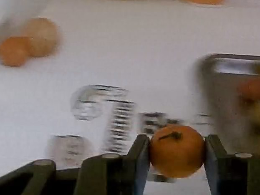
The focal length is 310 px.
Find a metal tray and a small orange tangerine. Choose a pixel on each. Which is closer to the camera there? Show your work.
Metal tray: pixel (215, 66), depth ≈ 35.5 cm
Small orange tangerine: pixel (176, 150), depth ≈ 14.3 cm
Depths: 14.3 < 35.5
Closer to the camera: small orange tangerine
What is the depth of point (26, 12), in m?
0.384
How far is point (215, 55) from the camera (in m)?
0.364
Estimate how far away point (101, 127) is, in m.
0.259
